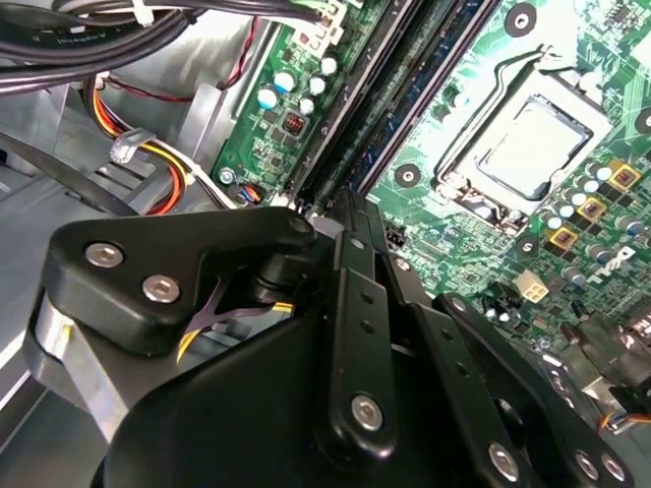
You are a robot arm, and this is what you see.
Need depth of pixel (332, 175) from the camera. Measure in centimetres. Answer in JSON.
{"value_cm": 18.4}
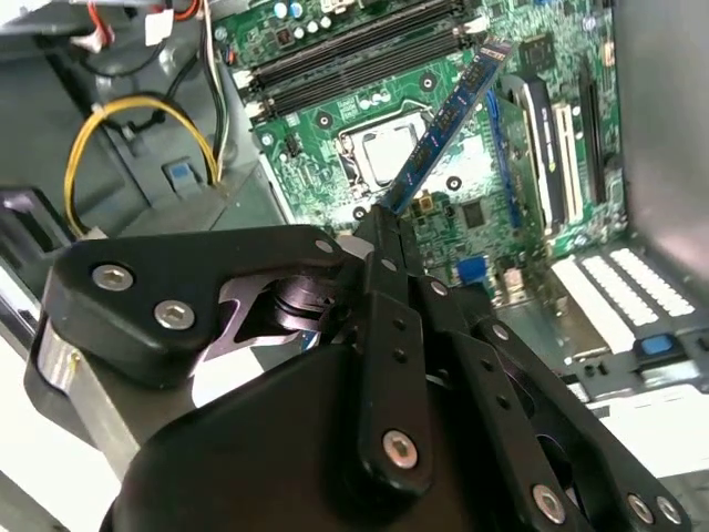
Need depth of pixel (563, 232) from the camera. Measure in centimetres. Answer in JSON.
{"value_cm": 34.7}
